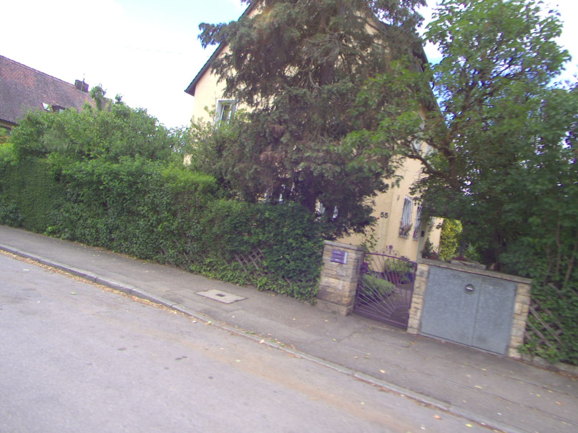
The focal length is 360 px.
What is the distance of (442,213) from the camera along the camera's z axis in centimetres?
580

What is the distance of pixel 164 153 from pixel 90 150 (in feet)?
9.47

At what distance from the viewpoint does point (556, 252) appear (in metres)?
4.97

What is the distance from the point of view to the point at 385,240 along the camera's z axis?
10738 millimetres

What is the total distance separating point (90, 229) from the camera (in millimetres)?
9964

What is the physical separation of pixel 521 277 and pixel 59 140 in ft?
38.9

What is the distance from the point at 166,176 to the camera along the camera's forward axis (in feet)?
27.0

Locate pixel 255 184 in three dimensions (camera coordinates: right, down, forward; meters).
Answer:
(-0.63, -0.58, 6.85)

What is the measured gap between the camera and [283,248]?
22.2 ft

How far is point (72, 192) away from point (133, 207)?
2.65m

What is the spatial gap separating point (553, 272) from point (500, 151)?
186cm

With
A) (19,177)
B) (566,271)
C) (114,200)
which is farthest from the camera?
(19,177)

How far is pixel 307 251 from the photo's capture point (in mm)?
6557

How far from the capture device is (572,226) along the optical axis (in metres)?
4.20

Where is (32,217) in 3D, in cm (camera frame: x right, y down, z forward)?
(-781, 4, 1144)

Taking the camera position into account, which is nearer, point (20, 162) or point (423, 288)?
point (423, 288)

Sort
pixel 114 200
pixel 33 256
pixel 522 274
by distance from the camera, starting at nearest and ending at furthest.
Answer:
pixel 522 274 → pixel 33 256 → pixel 114 200

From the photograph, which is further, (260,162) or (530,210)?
(260,162)

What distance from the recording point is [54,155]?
10589 mm

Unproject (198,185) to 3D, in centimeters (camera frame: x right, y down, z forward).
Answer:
(-193, -64, 783)

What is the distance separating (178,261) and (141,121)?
373cm

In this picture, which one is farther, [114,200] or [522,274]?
[114,200]

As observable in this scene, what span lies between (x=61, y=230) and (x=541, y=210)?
11645mm
